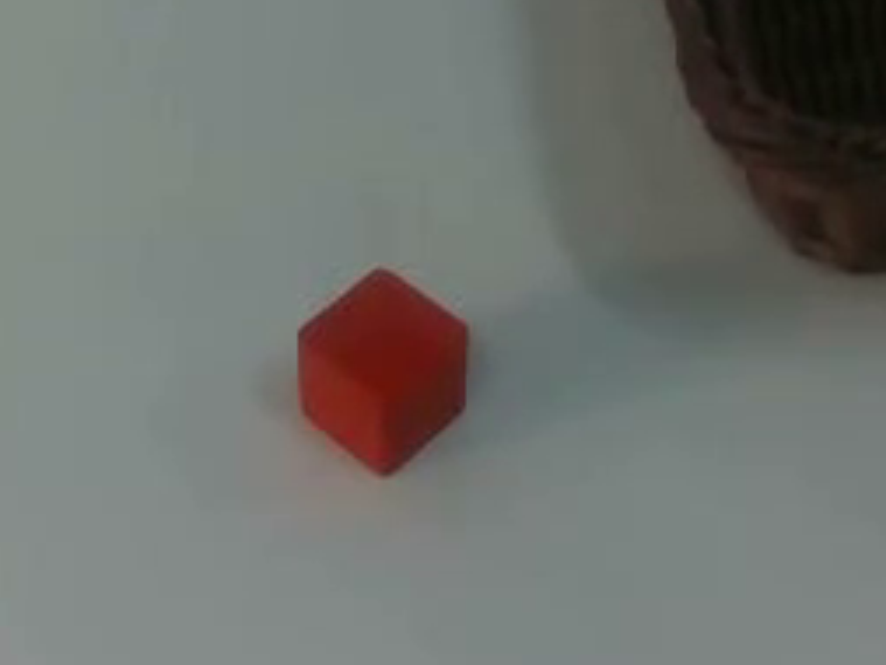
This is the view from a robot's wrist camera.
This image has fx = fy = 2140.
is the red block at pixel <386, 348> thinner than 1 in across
no
